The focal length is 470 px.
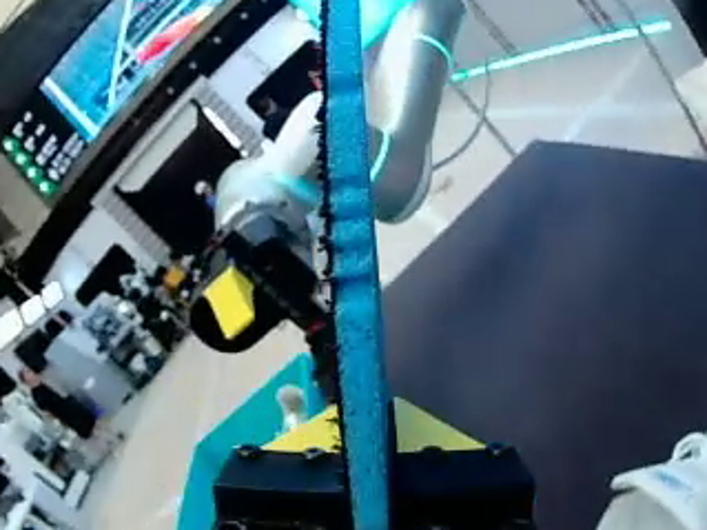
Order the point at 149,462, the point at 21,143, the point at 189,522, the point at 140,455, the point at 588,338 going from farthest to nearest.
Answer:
the point at 21,143, the point at 140,455, the point at 149,462, the point at 189,522, the point at 588,338

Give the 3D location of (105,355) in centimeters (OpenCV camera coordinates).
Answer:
(-391.3, 150.2, 660.0)

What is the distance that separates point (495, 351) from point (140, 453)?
16.668ft

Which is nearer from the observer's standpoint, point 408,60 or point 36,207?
point 408,60

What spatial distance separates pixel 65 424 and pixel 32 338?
5.527 ft

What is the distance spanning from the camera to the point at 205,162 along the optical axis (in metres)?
7.385

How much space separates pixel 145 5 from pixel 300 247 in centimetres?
720.0

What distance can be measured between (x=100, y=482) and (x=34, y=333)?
2.748 meters

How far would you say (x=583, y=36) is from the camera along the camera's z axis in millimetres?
3498

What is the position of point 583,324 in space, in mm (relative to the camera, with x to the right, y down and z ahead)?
(289, 81, 540)

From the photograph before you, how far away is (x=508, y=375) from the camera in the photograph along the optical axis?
0.584 meters

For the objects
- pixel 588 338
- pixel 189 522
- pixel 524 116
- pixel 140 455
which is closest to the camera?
pixel 588 338

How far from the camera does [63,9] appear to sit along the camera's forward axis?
4709mm

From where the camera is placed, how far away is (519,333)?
2.062 ft

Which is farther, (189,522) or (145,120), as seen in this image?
(145,120)

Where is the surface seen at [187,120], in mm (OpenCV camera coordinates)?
(-2797, -2347, 7219)

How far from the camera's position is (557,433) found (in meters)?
0.456

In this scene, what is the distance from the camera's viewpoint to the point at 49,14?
4537mm

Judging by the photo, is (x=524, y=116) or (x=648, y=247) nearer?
(x=648, y=247)

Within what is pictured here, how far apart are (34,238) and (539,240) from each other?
8.156m

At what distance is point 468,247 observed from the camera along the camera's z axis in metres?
0.928

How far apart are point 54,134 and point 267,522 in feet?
26.406

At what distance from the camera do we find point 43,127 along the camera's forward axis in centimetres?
609.9
